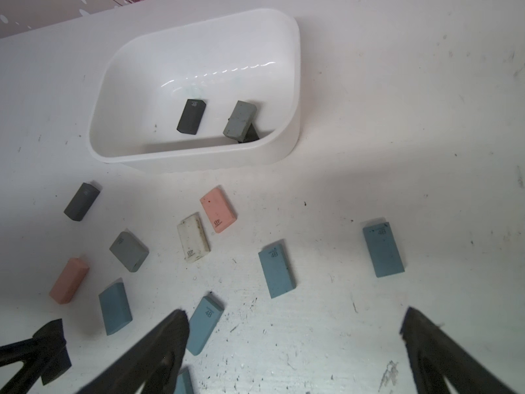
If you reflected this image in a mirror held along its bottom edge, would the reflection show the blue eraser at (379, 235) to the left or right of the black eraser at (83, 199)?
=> right
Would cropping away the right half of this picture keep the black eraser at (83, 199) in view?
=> yes
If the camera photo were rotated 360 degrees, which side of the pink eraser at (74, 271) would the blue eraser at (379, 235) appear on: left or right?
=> right
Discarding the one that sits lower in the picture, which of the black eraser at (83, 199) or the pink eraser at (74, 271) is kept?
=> the black eraser
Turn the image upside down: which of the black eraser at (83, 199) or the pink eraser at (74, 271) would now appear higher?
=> the pink eraser
